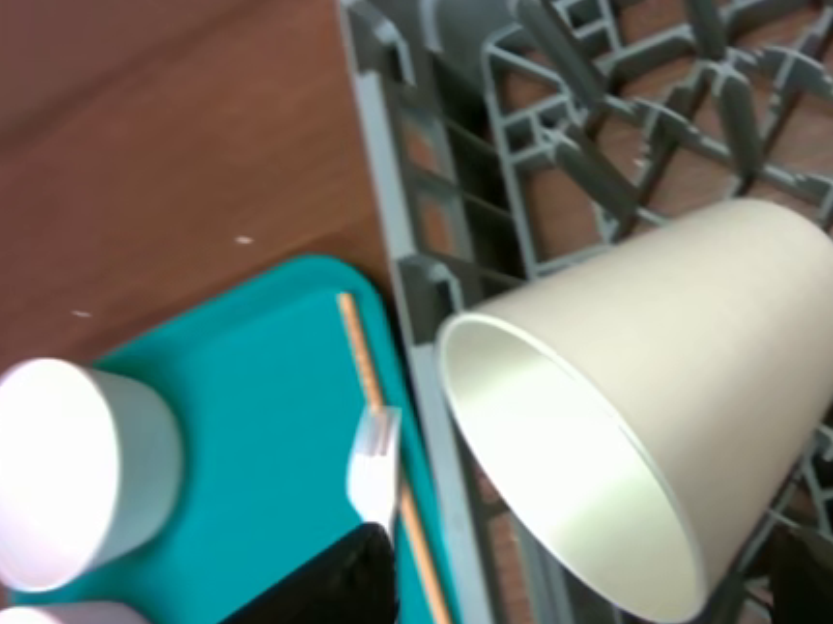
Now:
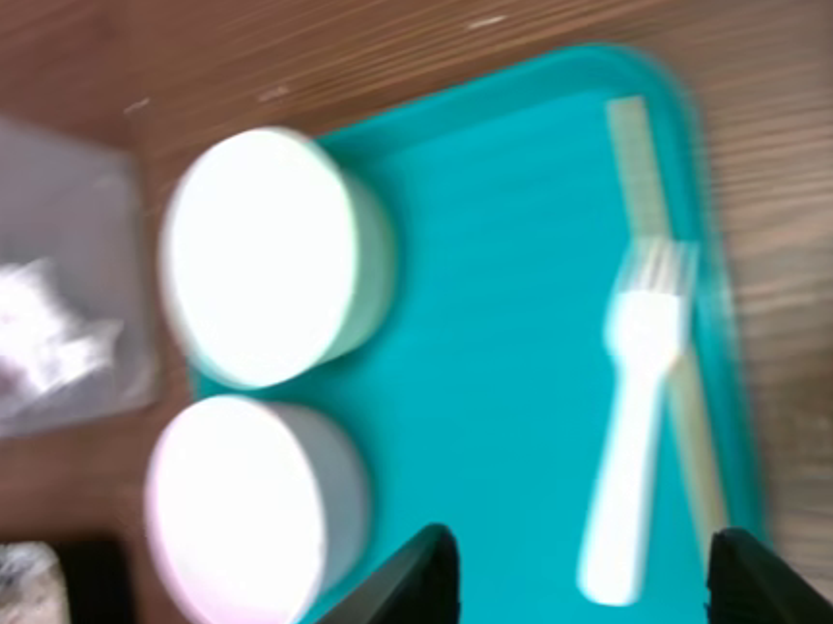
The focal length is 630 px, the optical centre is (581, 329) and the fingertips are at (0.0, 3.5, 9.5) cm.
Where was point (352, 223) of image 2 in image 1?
[116, 434]
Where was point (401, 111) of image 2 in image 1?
[178, 323]
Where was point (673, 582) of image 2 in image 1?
out of view
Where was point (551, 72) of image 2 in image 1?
[285, 280]
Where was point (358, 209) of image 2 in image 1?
[122, 421]
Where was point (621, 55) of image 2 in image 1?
[330, 262]
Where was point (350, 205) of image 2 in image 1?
[114, 419]
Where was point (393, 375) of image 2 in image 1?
[188, 557]
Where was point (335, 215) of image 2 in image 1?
[101, 428]
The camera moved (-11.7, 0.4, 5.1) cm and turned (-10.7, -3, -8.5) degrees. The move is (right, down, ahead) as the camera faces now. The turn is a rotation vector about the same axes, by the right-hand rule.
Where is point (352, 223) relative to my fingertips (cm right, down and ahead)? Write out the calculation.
Same point in image 1: (116, 434)
Lens distortion: small
With the camera's turn undone = (116, 434) rotated by (10.7, 3, 8.5) degrees = (165, 250)
Parallax in x = 165 - 352 = -187 px
Pixels from centre = 165 - 581 = -416 px
Depth = (focal length * move right - pixels from centre * move ahead) / parallax = (630 * (-11.7) - (-416) * 5.1) / (-187) = (-7371 - (-2121.6)) / (-187) = -5249.4 / (-187) = 28.1 cm
Right of the camera = (x - centre x) * depth / focal length = (352 - 581) * 28.1 / 630 = -10.2 cm
Down from the camera = (y - centre y) * depth / focal length = (223 - 329) * 28.1 / 630 = -4.7 cm
From the fingertips = (right, down, depth) - fingertips = (-10.2, -4.7, 28.1) - (0.0, 3.5, 9.5) = (-10.2, -8.2, 18.6) cm
If I closed now, would that point be between the fingertips? no
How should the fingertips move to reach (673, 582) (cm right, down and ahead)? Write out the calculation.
Same point in image 1: out of view, so can't triangulate
Estimated depth: about 26.8 cm
Right of the camera = (x - centre x) * depth / focal length = (673 - 581) * 26.8 / 630 = 3.9 cm
Down from the camera = (y - centre y) * depth / focal length = (582 - 329) * 26.8 / 630 = 10.8 cm
From the fingertips = (right, down, depth) - fingertips = (3.9, 10.8, 26.8) - (0.0, 3.5, 9.5) = (3.9, 7.3, 17.3) cm
If I closed now, would that point be between the fingertips? no
